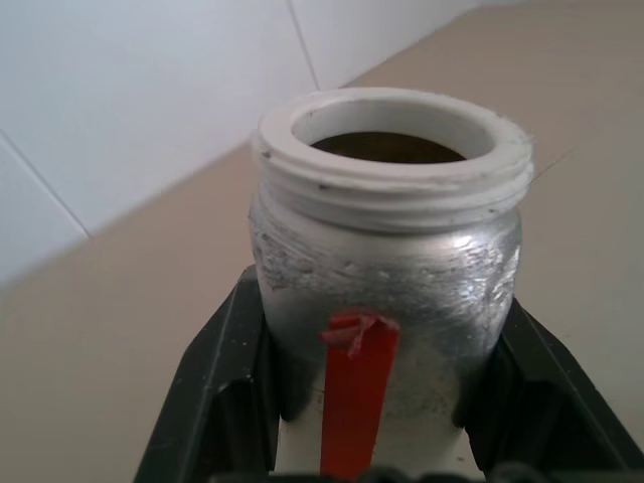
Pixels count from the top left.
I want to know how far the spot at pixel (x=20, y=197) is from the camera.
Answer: 44.5cm
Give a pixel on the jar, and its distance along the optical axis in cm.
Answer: (x=387, y=262), 5.2cm
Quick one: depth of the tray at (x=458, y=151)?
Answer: tray not found
